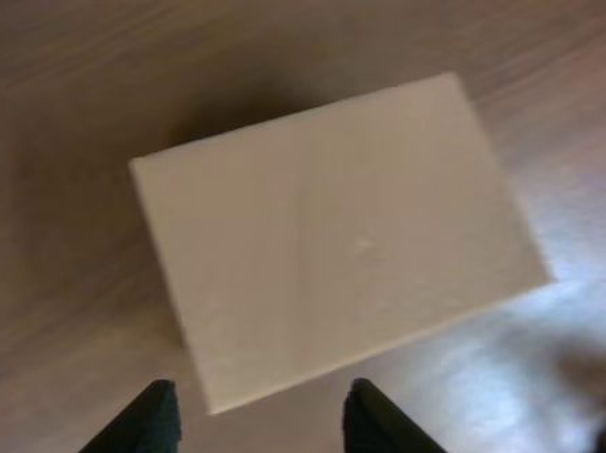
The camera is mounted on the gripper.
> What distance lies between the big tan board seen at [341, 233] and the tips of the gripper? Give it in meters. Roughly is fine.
About 0.15 m
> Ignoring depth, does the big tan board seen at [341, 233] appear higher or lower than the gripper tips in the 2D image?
Higher
